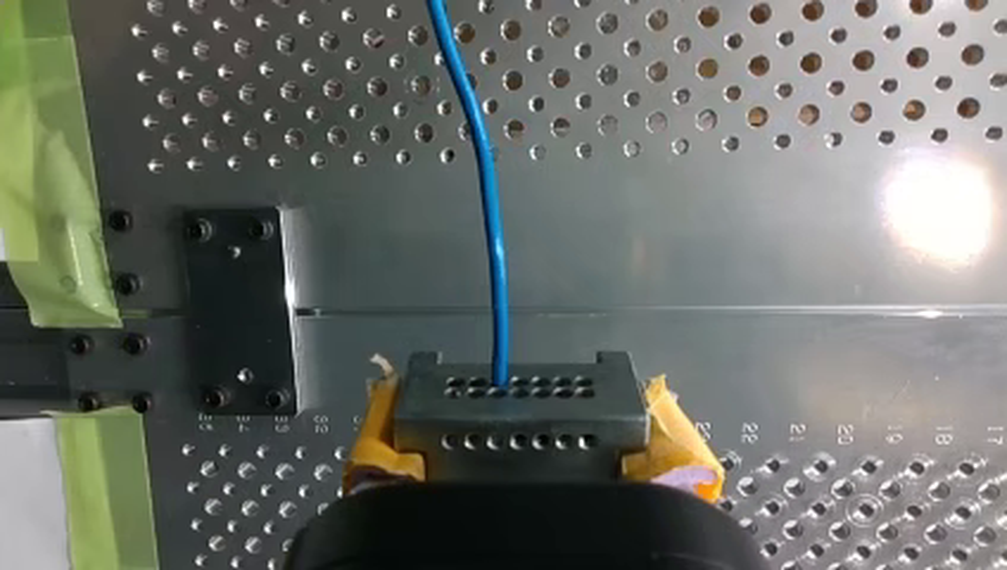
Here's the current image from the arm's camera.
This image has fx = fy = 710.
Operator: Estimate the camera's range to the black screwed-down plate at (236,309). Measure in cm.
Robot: approx. 34.0 centimetres
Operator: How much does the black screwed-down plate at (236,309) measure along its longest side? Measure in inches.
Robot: approx. 3.8 inches
